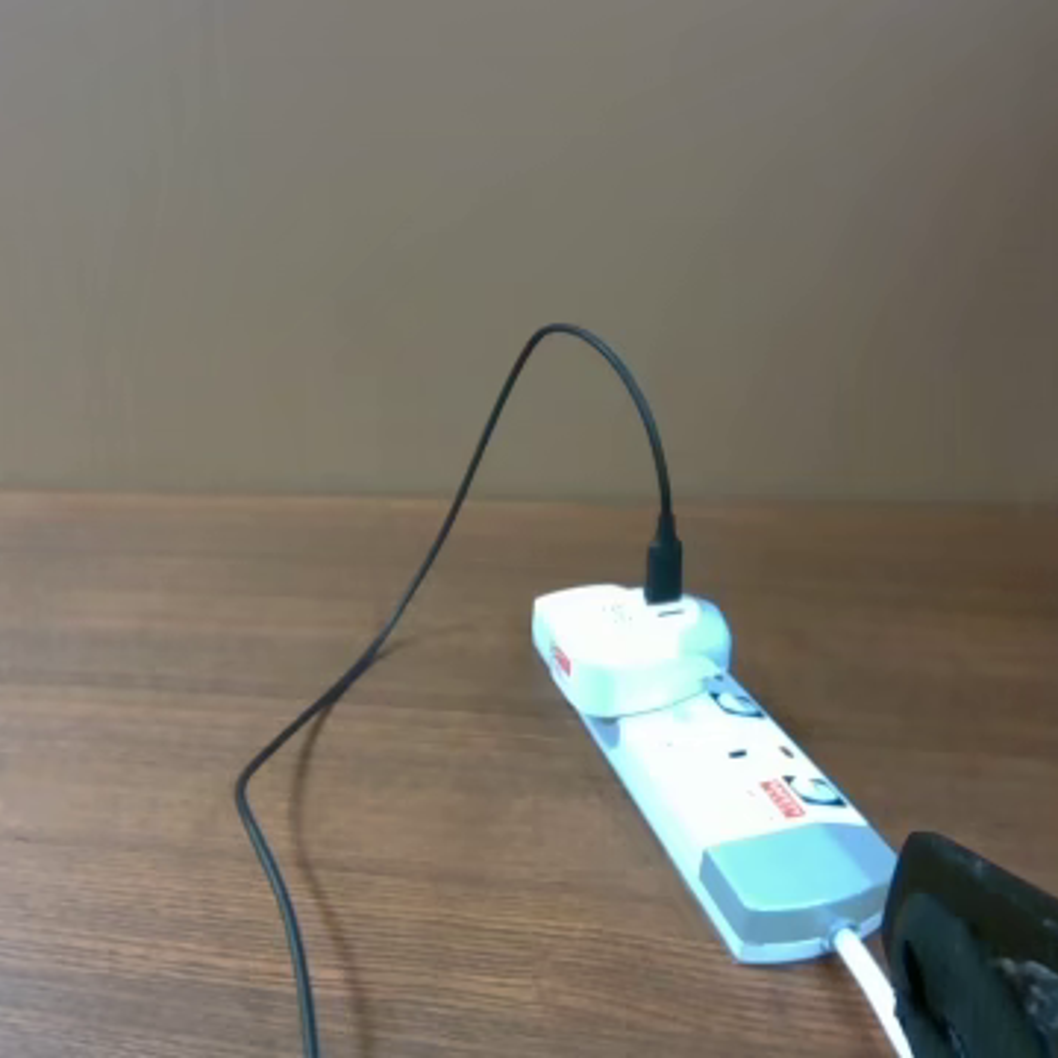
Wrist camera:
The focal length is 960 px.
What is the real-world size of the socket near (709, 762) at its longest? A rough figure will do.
15cm

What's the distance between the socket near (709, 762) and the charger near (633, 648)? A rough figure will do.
5cm

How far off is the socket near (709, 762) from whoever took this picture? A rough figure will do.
35cm

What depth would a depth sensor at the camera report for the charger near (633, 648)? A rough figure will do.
37cm

